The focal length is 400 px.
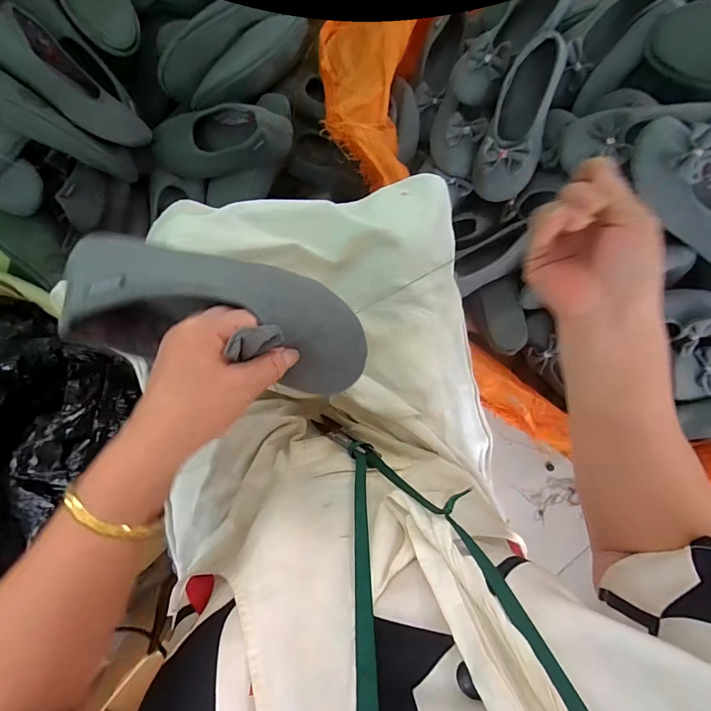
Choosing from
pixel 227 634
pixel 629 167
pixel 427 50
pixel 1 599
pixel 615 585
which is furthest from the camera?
pixel 427 50

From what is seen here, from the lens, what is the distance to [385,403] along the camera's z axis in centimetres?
41.2

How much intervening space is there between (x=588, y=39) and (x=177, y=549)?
932 millimetres

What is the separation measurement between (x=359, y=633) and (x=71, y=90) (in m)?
0.800

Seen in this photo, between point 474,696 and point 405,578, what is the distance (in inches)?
2.74

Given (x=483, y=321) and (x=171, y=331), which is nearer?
(x=171, y=331)

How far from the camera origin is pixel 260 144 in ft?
2.050

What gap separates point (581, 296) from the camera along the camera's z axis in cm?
28.5

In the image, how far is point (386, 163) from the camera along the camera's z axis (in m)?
0.620

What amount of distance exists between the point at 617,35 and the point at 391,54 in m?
0.366

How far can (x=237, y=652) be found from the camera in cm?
18.9

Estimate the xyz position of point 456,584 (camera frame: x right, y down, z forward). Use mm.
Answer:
(53, 121, 210)

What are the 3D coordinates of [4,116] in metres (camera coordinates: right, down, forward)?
(-0.518, -0.352, 0.588)

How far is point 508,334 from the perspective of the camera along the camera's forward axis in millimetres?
662

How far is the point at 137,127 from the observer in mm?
655

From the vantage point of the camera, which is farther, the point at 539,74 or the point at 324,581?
the point at 539,74

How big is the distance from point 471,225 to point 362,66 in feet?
1.037

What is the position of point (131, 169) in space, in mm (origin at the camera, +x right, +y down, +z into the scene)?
(-392, -325, 698)

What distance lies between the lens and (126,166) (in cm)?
69.0

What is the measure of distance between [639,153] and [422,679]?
65.1 cm

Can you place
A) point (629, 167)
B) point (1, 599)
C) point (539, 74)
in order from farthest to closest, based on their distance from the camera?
point (539, 74) → point (629, 167) → point (1, 599)

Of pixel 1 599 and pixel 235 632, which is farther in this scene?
pixel 1 599

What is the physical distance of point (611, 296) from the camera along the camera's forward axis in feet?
0.895
